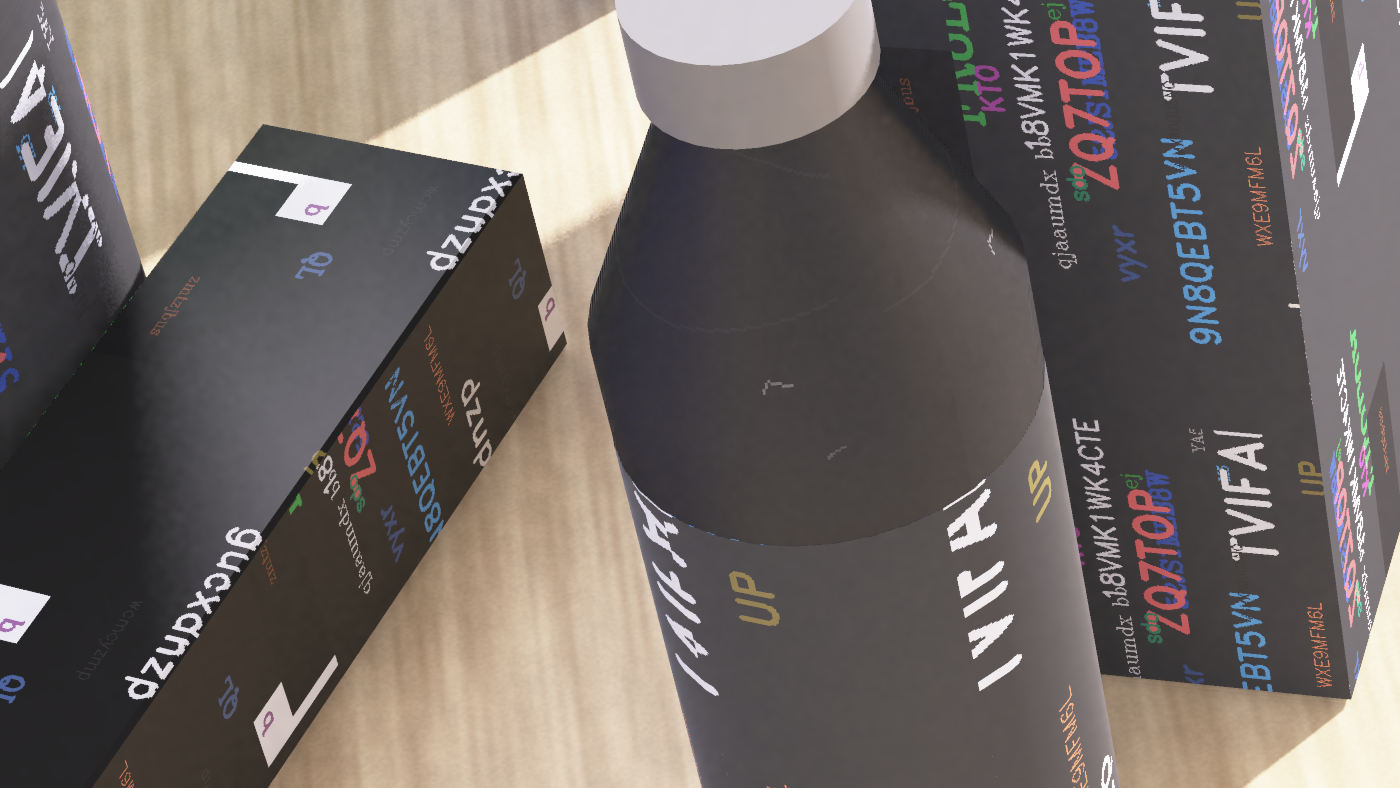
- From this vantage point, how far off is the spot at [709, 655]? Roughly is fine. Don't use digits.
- Six hundred seventy-seven millimetres
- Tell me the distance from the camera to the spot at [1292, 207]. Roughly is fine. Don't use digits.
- Six hundred ninety-one millimetres
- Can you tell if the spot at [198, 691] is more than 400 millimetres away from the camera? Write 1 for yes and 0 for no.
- 1
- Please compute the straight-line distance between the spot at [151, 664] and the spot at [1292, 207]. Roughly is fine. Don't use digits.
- One hundred seventy-six millimetres
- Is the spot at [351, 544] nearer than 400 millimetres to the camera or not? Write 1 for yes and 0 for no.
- 0
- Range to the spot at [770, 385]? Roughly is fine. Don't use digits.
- Six hundred thirty-nine millimetres
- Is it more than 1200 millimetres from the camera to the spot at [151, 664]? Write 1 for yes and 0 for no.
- 0
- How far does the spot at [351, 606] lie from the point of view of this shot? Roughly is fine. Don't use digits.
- Seven hundred eighty-eight millimetres
